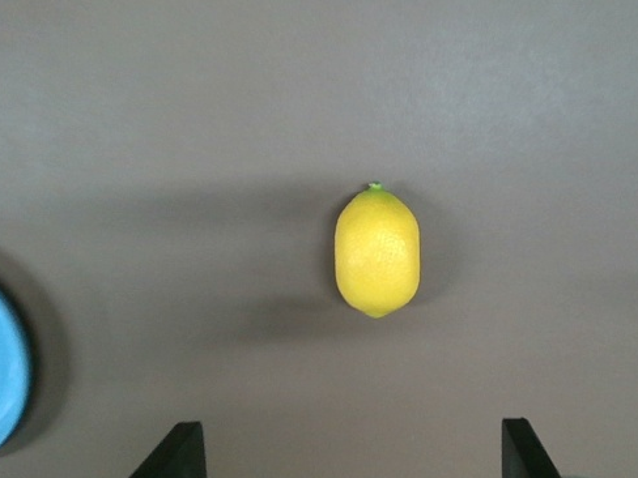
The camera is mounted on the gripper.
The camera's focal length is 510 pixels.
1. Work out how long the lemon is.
Along its longest axis, the lemon measures 4 in.
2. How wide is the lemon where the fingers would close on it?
To grasp the lemon, the gripper must open about 2 in.
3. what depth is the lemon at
The lemon has a depth from the camera of 13 in.
